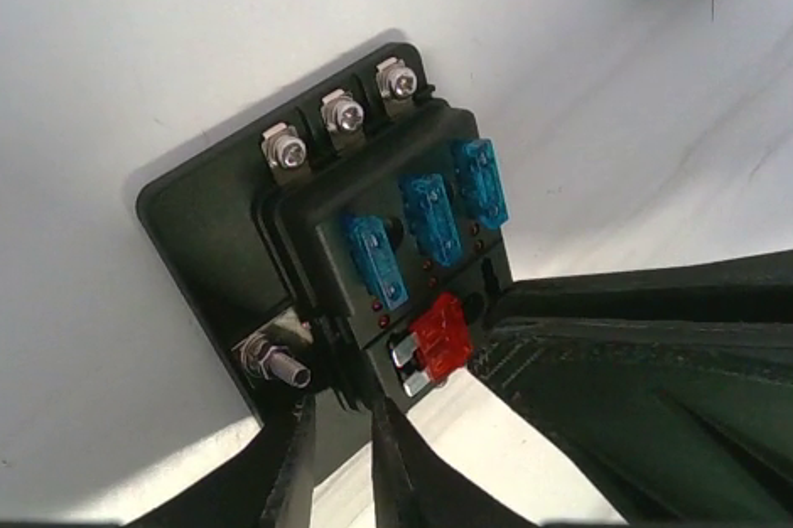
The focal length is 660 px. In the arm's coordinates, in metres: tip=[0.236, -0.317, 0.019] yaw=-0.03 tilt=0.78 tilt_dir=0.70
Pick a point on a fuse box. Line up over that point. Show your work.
Fuse box: pixel (360, 255)
Where the gripper would land: (296, 390)
Offset right in the image ≈ 0.000 m
Offset up in the image ≈ 0.039 m
Image right, in the arm's axes = (cos(yaw), sin(yaw)) = (cos(-0.03), sin(-0.03)) = (1.000, -0.030)
Image up, in the arm's axes = (-sin(yaw), cos(yaw)) = (0.030, 1.000)
Move = offset right * image right + offset up * image up = 0.000 * (1.000, -0.030) + 0.039 * (0.030, 1.000) = (0.001, 0.039) m
Goal = tip + move = (0.236, -0.317) + (0.001, 0.039) = (0.237, -0.278) m
Length of the move = sqrt(0.001^2 + 0.039^2) = 0.039 m
Lined up already (within 0.02 m)? 0.039 >= 0.02, so no
